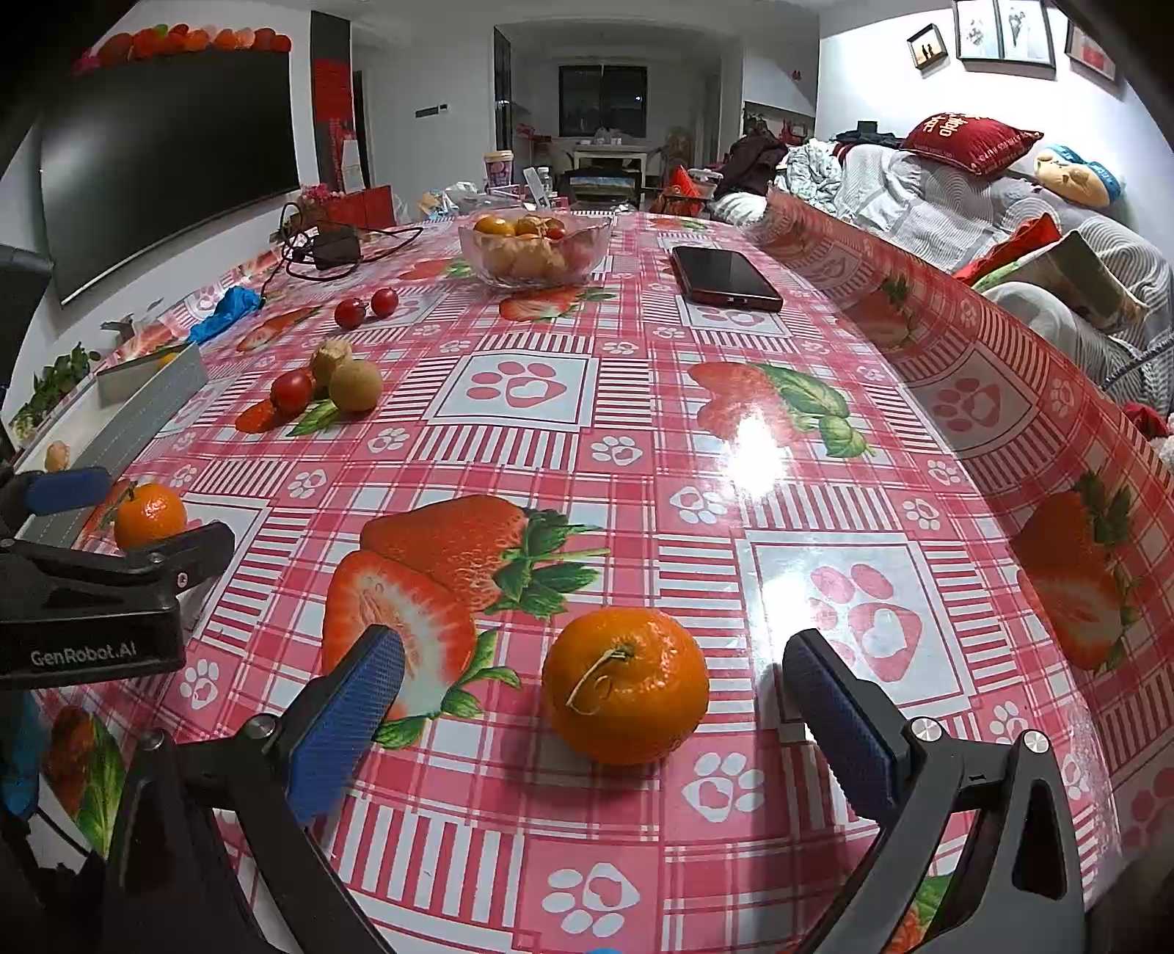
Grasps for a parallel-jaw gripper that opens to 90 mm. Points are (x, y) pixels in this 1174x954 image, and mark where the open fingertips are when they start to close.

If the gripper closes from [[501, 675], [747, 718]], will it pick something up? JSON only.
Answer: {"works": true}

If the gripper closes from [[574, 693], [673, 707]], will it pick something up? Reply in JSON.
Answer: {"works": false, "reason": "too_narrow"}

